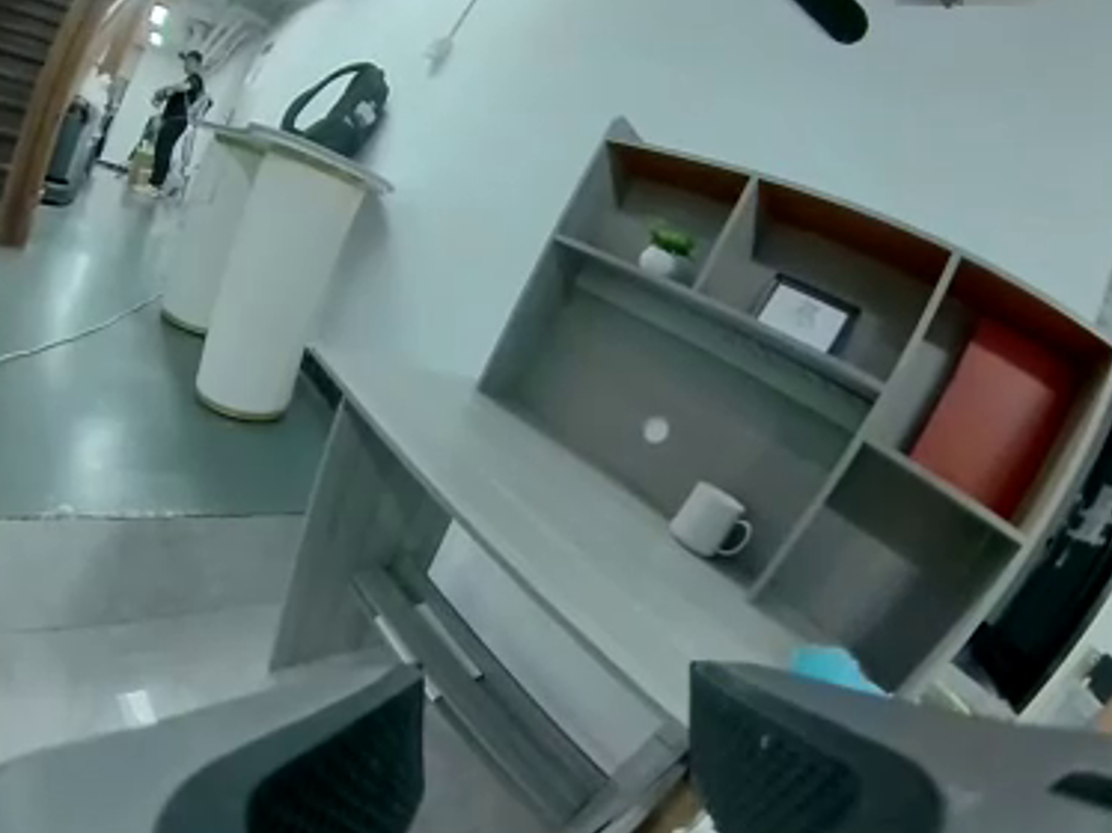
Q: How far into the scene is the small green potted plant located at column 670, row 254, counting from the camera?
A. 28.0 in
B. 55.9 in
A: A.
